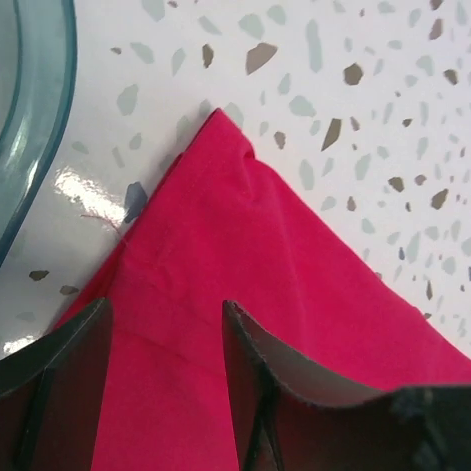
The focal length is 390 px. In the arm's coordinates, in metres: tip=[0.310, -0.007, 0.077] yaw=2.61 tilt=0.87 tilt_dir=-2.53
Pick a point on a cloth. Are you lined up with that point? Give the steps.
Cloth: pixel (224, 232)
Where the gripper would land if lowered vertically: (124, 285)
Error right in the image ≈ 0.058 m
Error up in the image ≈ 0.025 m
Image right, in the arm's axes = (cos(yaw), sin(yaw)) = (cos(2.61), sin(2.61)) = (-0.862, 0.507)
Image up, in the arm's axes = (-sin(yaw), cos(yaw)) = (-0.507, -0.862)
Move = error right × image right + error up × image up = 0.058 × (-0.862, 0.507) + 0.025 × (-0.507, -0.862) = (-0.063, 0.008) m
New position = tip + move = (0.310, -0.007) + (-0.063, 0.008) = (0.247, 0.001) m
Distance to move = √((-0.063)² + 0.008²) = 0.064 m
Lined up (within 0.02 m)? 0.064 ≥ 0.02, so no
